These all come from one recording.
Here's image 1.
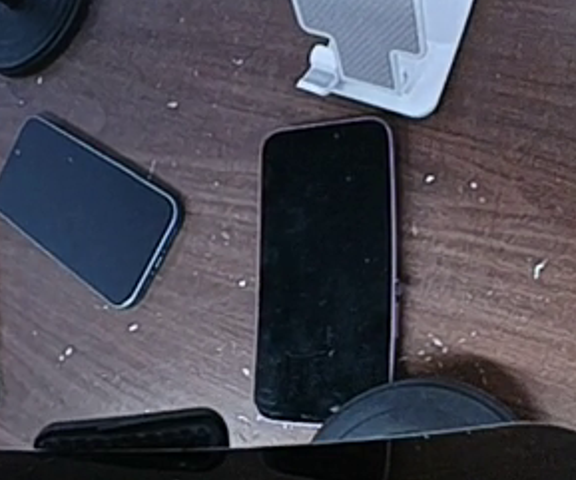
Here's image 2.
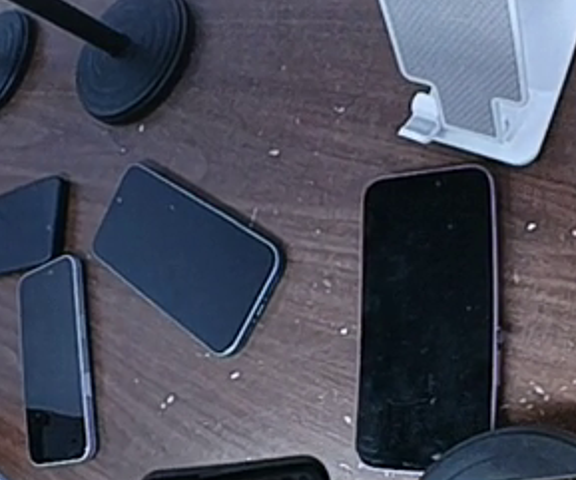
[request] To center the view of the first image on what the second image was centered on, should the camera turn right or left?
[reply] Left.
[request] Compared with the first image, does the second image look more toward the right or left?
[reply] Left.
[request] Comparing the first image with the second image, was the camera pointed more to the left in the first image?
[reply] No.
